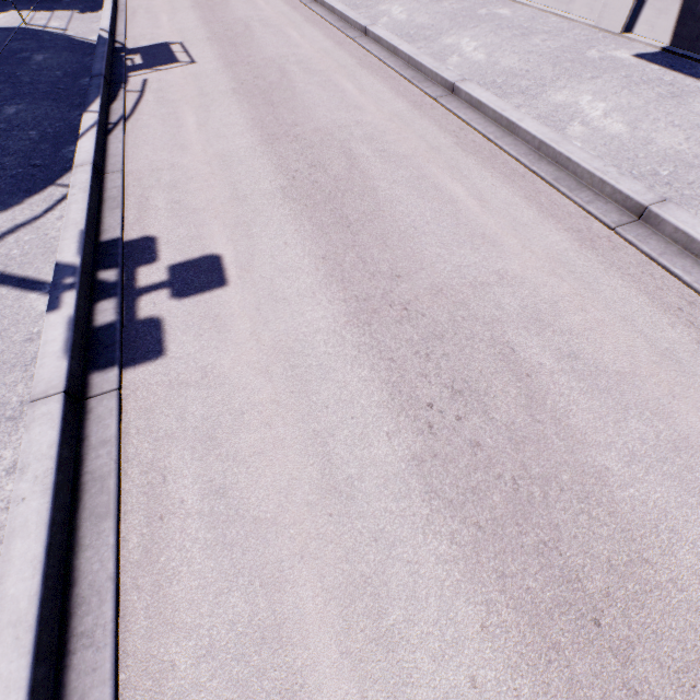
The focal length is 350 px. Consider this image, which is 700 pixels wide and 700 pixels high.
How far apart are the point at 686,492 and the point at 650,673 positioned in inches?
54.6

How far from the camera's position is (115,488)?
124 inches

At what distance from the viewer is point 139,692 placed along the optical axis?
240 cm

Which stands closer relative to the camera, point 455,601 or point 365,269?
point 455,601

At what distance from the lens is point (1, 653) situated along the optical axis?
7.65 feet

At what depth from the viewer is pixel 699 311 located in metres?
3.97

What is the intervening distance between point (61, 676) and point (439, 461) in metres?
3.16

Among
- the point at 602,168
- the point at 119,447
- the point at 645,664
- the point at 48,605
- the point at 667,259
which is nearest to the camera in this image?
the point at 645,664

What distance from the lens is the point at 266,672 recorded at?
242 centimetres

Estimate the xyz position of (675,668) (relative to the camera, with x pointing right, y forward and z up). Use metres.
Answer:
(2.15, 2.31, -2.10)

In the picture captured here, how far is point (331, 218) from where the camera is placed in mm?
5398

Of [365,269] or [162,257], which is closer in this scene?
[365,269]

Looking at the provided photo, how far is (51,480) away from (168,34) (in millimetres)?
15425

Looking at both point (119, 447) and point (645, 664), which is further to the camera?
point (119, 447)

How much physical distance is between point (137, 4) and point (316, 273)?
19.3 metres

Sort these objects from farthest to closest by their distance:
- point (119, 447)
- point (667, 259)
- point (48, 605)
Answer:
1. point (667, 259)
2. point (119, 447)
3. point (48, 605)

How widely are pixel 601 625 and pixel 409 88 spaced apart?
983cm

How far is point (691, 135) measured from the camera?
20.0ft

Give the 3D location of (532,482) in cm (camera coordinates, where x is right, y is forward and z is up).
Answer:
(157, 303, -115)

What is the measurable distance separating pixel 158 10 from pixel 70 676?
20.8 m

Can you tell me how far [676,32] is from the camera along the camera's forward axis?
8.03 metres

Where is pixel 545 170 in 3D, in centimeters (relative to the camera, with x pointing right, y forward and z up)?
(317, 569, 293)

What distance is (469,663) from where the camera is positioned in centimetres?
238
